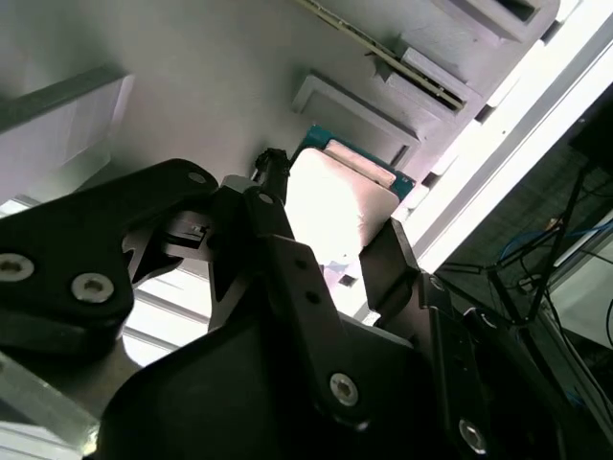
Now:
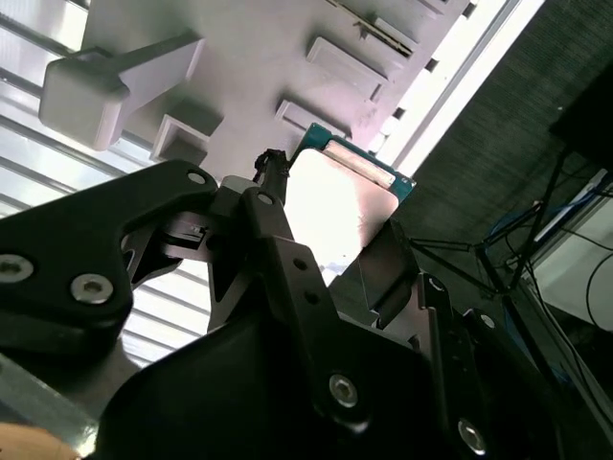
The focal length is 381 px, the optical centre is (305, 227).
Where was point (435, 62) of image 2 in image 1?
[490, 109]
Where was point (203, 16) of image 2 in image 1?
[128, 42]
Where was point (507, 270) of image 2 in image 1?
[519, 291]
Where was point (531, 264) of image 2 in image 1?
[547, 287]
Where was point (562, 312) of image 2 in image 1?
[579, 336]
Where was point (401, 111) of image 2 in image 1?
[434, 178]
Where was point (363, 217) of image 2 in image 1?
moved
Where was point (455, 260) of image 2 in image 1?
[464, 280]
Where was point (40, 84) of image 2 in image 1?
out of view
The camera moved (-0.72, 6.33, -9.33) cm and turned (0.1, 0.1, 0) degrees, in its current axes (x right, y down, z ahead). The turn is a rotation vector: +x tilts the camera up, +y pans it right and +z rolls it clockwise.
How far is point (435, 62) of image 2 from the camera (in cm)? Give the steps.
Match in image 1: (490, 109)
Lens distortion: small
Without the rotation = (490, 109) rotated by (-0.1, -0.1, 0) degrees = (489, 110)
Disparity in x = 489 - 435 = 54 px
Pixels from centre = 489 - 305 = 184 px
Depth = (focal length × move right - pixels from centre × move ahead) / disparity = (381 × (-0.72) - 184 × (-9.33)) / 54 = (-274.32 - (-1716.72)) / 54 = 1442.4 / 54 = 26.7 cm
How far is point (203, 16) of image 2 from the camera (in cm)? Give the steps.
Match in image 1: (128, 42)
Lens distortion: small
Without the rotation = (128, 42) rotated by (-0.1, -0.1, 0) degrees = (127, 43)
Disparity in x = 127 - 203 = -76 px
Pixels from centre = 127 - 305 = -178 px
Depth = (focal length × move right - pixels from centre × move ahead) / disparity = (381 × (-0.72) - (-178) × (-9.33)) / (-76) = (-274.32 - 1660.74) / (-76) = -1935.06 / (-76) = 25.5 cm
